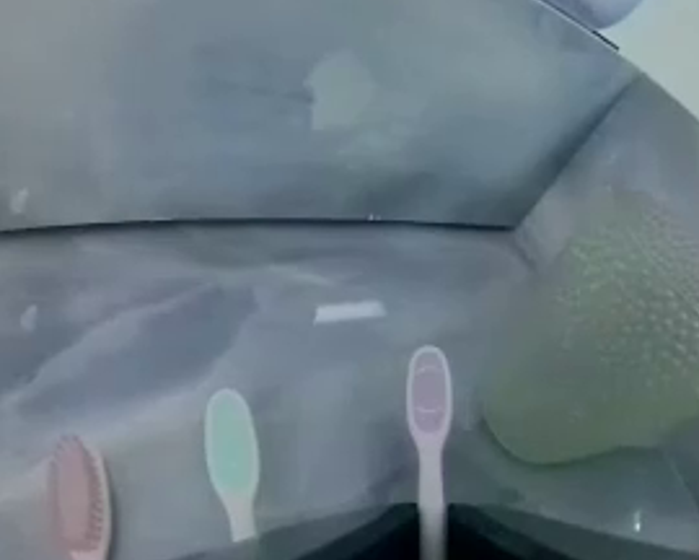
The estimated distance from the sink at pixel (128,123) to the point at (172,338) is eight centimetres.
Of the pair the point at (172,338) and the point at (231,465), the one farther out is the point at (172,338).
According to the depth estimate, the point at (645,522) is thirteen centimetres from the camera.
